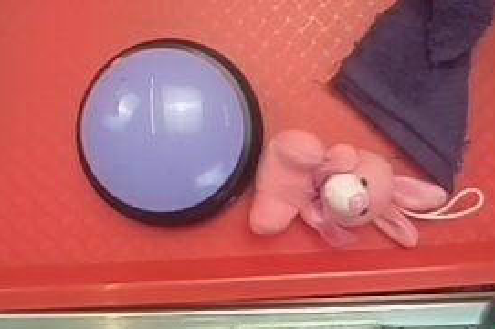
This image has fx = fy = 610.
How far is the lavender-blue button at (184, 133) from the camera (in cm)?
26.1
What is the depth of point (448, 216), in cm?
28.4
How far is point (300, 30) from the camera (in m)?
0.29
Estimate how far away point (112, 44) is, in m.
0.29
